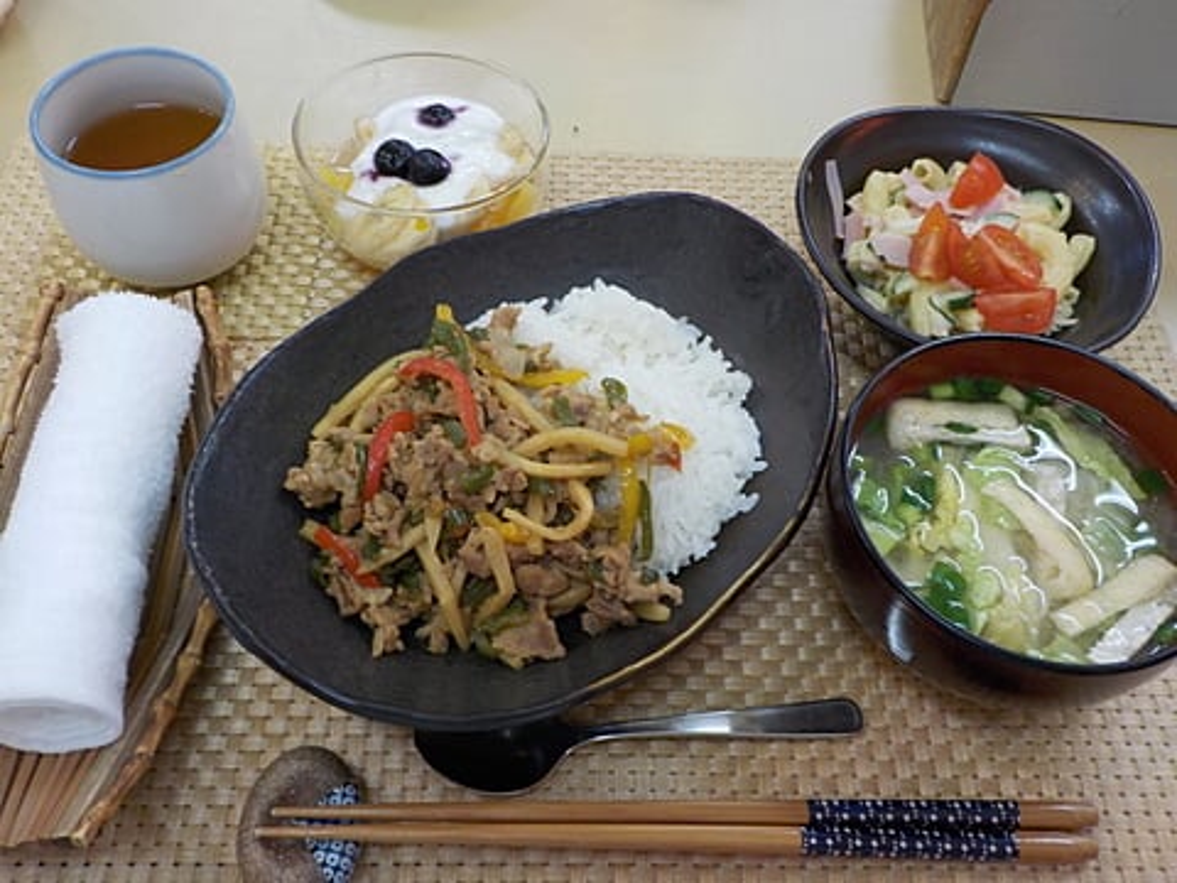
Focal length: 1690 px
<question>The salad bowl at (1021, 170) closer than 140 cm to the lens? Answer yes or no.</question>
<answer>yes</answer>
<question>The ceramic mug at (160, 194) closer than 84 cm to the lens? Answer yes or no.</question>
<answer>yes</answer>
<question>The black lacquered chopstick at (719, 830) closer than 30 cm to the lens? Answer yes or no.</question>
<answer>no</answer>
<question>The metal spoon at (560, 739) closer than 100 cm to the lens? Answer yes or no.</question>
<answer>yes</answer>
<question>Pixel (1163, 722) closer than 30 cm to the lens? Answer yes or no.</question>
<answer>no</answer>
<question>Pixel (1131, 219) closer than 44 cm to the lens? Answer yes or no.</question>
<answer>no</answer>
